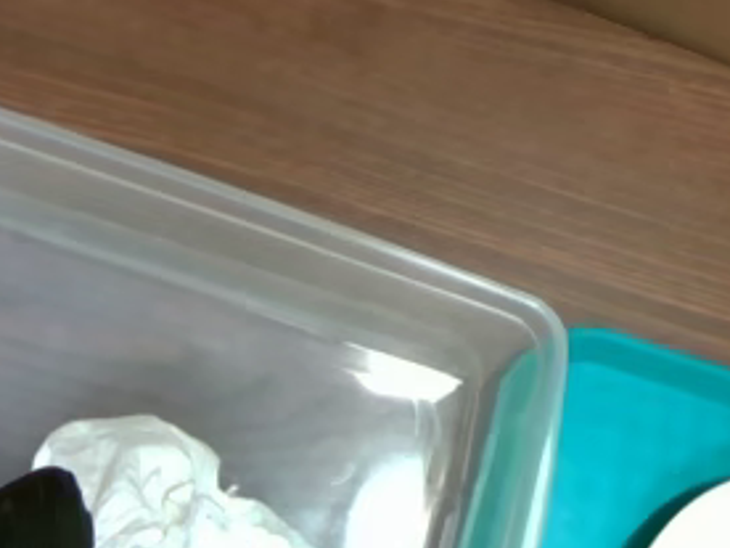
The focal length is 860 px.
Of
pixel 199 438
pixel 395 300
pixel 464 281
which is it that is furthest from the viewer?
pixel 199 438

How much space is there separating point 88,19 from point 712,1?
0.332 meters

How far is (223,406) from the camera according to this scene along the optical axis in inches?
15.50

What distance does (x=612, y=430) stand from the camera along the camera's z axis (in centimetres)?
41.2

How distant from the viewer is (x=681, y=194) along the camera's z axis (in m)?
0.462

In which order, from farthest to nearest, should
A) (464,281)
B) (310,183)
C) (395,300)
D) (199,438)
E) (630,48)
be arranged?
1. (630,48)
2. (310,183)
3. (199,438)
4. (395,300)
5. (464,281)

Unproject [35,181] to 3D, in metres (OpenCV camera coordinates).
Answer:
(-0.129, -0.038, 0.363)

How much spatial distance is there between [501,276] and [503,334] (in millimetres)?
96

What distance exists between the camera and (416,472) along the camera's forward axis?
0.394 meters

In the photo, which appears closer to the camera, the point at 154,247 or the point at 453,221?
the point at 154,247

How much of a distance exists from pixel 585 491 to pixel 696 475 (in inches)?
2.35

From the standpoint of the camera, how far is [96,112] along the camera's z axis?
0.435 metres

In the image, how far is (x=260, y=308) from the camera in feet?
1.333

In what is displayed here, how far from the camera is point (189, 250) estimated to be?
15.48 inches

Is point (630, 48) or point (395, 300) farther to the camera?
point (630, 48)

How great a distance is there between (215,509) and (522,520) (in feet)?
0.393

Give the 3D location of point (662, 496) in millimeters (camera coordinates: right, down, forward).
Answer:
(144, 108, 406)

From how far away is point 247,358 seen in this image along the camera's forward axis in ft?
1.318

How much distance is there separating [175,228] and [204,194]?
4.8 centimetres

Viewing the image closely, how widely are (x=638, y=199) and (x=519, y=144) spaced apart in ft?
0.240

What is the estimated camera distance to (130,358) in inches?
15.55

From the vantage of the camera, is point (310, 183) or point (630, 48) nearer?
point (310, 183)

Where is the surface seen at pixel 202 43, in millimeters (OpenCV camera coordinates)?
(-82, -119, 453)
